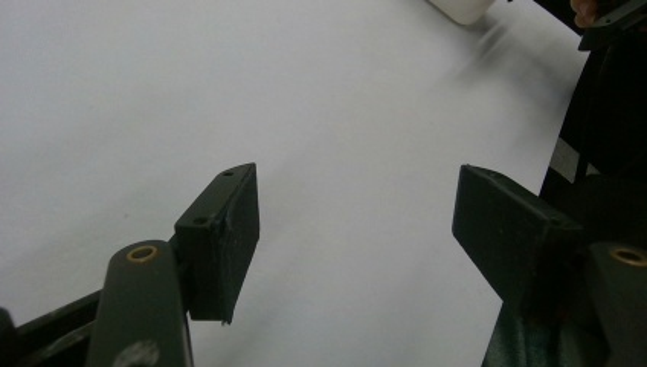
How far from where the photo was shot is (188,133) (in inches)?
7.35

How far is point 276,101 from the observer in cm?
22.0

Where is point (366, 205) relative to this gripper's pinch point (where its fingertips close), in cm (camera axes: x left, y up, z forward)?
(-1.7, -0.7, 9.1)

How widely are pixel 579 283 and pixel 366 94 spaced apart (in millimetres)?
206

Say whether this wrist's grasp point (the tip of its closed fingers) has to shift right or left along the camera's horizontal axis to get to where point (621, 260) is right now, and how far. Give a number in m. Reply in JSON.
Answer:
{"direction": "right", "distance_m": 0.048}

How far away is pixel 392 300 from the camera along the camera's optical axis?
0.585 feet

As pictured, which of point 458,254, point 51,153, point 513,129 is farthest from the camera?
point 513,129

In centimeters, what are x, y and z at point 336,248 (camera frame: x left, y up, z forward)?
(-0.8, -3.6, 18.2)

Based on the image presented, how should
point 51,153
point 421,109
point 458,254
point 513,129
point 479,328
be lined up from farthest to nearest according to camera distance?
point 513,129
point 421,109
point 458,254
point 479,328
point 51,153

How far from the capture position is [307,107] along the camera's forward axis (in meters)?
0.227

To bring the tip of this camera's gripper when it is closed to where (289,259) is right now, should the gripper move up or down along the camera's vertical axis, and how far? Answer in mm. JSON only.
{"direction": "down", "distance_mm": 33}

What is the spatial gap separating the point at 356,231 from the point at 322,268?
31mm

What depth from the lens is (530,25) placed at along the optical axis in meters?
0.427

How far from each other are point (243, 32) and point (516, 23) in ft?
1.184

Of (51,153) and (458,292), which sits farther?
(458,292)

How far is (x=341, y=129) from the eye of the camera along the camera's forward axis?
0.227 m

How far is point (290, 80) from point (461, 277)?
0.564ft

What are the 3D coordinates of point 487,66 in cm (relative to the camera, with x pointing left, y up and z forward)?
(-17.0, 11.9, 33.8)

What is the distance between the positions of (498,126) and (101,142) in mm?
298

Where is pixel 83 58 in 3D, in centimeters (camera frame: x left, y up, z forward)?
(13.7, 7.1, 18.8)

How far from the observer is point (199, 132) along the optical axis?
189 mm

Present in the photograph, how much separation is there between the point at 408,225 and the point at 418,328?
59 mm

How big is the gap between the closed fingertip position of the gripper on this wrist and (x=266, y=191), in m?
0.084

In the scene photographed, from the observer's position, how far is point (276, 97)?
8.75 inches

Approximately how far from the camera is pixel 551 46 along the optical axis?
1.364 ft

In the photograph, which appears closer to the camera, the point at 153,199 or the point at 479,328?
the point at 153,199
